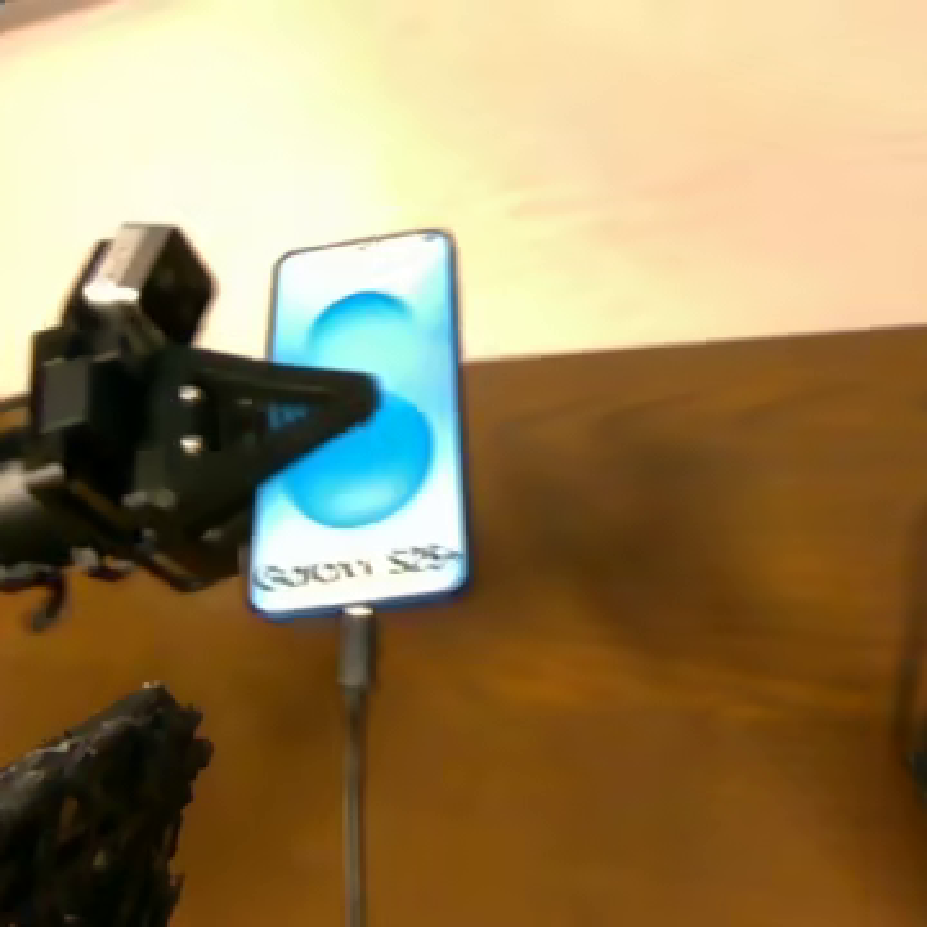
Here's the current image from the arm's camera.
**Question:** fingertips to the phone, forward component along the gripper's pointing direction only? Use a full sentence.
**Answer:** Along where the gripper points, the separation between its tips and the phone is 17.9 cm.

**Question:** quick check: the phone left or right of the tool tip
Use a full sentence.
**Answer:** Compared with the jaws, the phone is off to the left.

